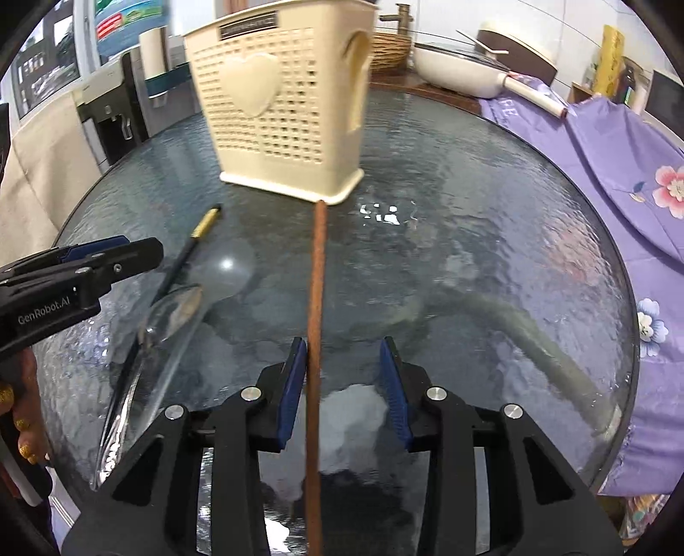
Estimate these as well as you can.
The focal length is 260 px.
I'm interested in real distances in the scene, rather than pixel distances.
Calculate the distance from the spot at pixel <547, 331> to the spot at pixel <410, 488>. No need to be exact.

13 cm or so.

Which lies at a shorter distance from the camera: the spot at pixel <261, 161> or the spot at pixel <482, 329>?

The spot at pixel <482, 329>, it seems.

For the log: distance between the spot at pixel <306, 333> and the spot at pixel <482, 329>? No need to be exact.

Close to 10 cm.

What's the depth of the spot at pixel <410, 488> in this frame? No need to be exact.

That's 9 cm.

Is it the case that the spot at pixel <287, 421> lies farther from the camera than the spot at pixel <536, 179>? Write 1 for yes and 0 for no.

0

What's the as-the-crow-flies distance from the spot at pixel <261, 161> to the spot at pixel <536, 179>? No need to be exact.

That's roughly 34 cm.

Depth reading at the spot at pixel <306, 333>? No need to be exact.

14 cm, roughly.

